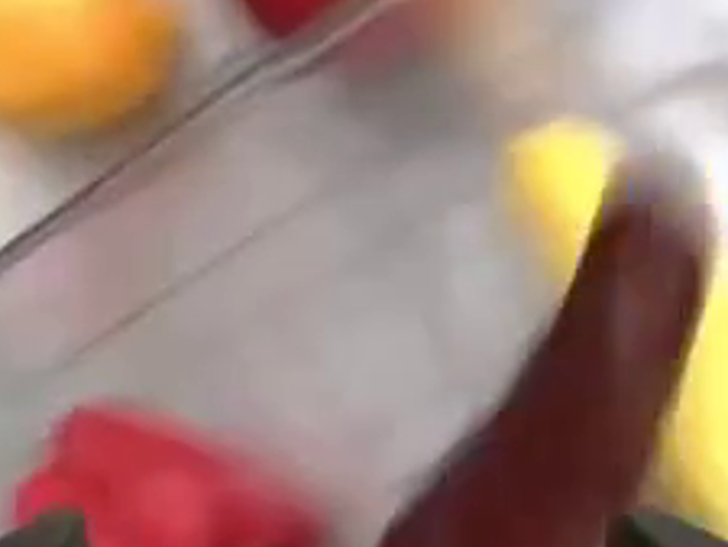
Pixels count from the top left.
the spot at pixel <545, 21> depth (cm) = 29
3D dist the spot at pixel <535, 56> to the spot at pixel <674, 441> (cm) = 12
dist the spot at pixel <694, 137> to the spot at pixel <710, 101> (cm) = 1
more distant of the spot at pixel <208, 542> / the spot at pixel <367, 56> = spot at pixel <367, 56>
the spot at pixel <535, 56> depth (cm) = 29
